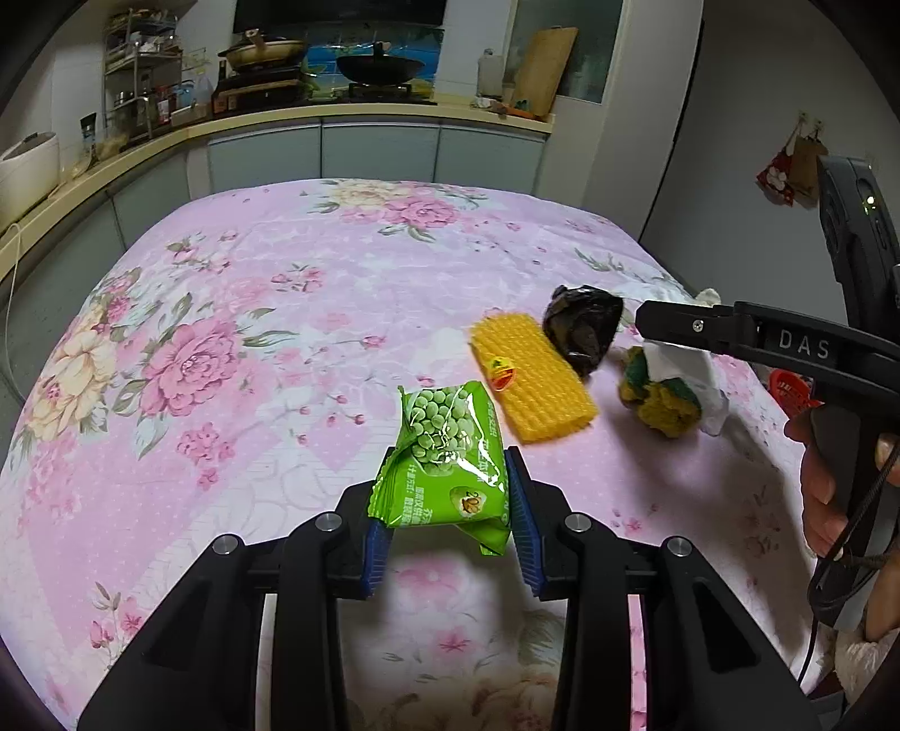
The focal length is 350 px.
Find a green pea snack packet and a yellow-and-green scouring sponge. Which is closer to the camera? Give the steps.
Green pea snack packet: pixel (446, 459), depth ≈ 10.0 cm
Yellow-and-green scouring sponge: pixel (664, 402), depth ≈ 16.3 cm
Depths: 10.0 < 16.3
Closer to the camera: green pea snack packet
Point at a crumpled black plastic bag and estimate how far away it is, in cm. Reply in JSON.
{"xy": [585, 329], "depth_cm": 18.8}
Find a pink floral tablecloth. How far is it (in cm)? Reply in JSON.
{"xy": [236, 314], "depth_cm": 20.5}
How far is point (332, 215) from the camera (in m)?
0.32
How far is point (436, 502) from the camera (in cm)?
8.8
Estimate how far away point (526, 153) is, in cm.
101.3
